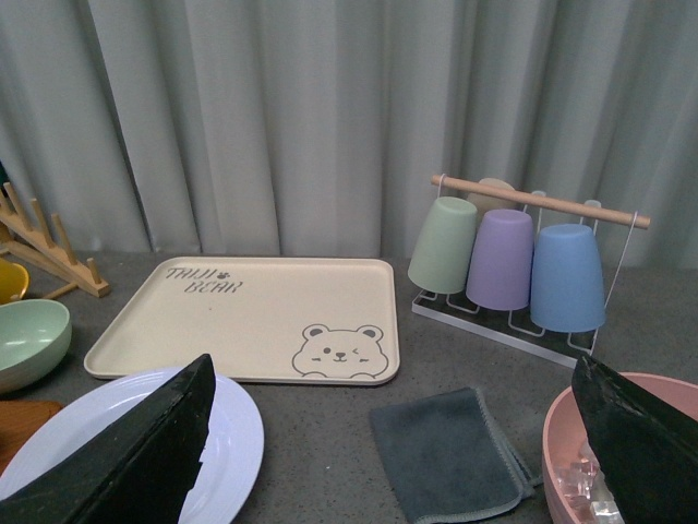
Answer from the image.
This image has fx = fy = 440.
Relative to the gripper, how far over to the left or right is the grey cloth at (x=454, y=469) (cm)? right by 8.6
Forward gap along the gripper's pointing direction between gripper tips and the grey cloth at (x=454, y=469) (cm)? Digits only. 17.2
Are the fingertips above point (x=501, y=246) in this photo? no
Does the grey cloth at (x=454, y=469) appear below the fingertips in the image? yes
